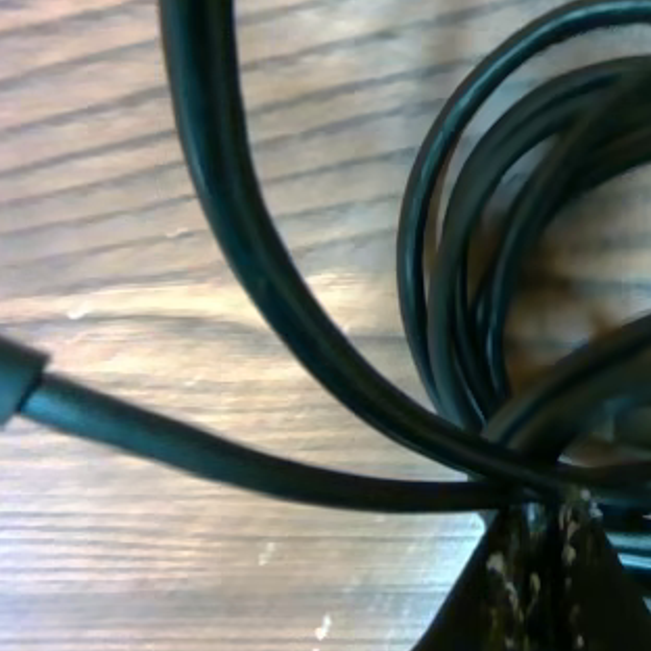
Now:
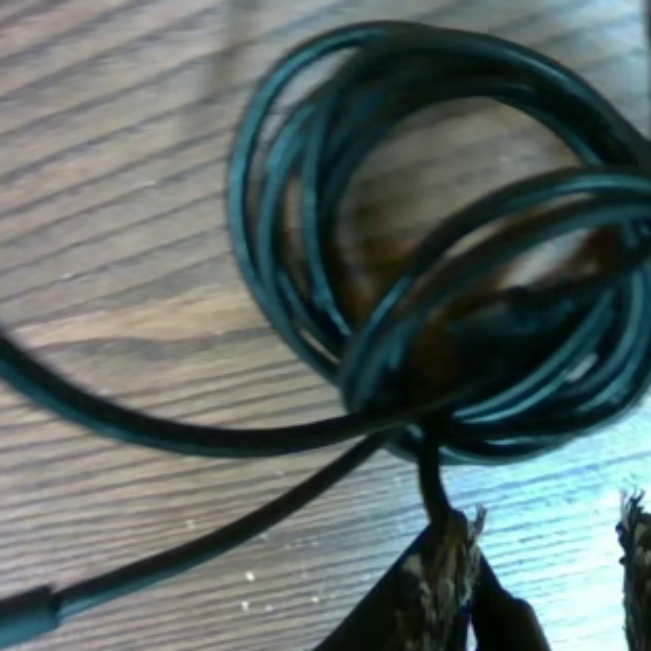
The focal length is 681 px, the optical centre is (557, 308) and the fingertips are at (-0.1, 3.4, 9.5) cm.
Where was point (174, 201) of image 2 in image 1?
[318, 159]
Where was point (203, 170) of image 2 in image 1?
[363, 123]
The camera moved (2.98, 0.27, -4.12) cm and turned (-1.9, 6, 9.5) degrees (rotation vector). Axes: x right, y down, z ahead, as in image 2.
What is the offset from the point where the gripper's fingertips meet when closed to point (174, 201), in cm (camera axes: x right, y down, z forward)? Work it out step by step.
In image 1: (318, 159)
Lens distortion: small, but the parallax is too slight for a reliable depth
Depth: about 15.8 cm
Right of the camera = (x - centre x) * depth / focal length = (174 - 557) * 15.8 / 681 = -8.9 cm
Down from the camera = (y - centre y) * depth / focal length = (201 - 308) * 15.8 / 681 = -2.5 cm
From the fingertips = (right, down, depth) - fingertips = (-8.9, -2.5, 15.8) - (-0.1, 3.4, 9.5) = (-8.8, -5.9, 6.3) cm
Would the fingertips close on that exact spot? no
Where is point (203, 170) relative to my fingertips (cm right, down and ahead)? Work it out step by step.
In image 1: (363, 123)
Lens distortion: small
With the camera's turn undone = (363, 123) rotated by (1.9, -6, -9.5) degrees = (250, 133)
Shift in x = 250 - 203 = 47 px
Pixels from centre = 250 - 557 = -307 px
Depth = (focal length * move right - pixels from centre * move ahead) / shift = (681 * 2.98 - (-307) * (-4.12)) / 47 = (2029.38 - 1264.84) / 47 = 764.54 / 47 = 16.3 cm
Right of the camera = (x - centre x) * depth / focal length = (203 - 557) * 16.3 / 681 = -8.5 cm
Down from the camera = (y - centre y) * depth / focal length = (170 - 308) * 16.3 / 681 = -3.3 cm
From the fingertips = (right, down, depth) - fingertips = (-8.5, -3.3, 16.3) - (-0.1, 3.4, 9.5) = (-8.4, -6.7, 6.8) cm
Would the fingertips close on that exact spot? no
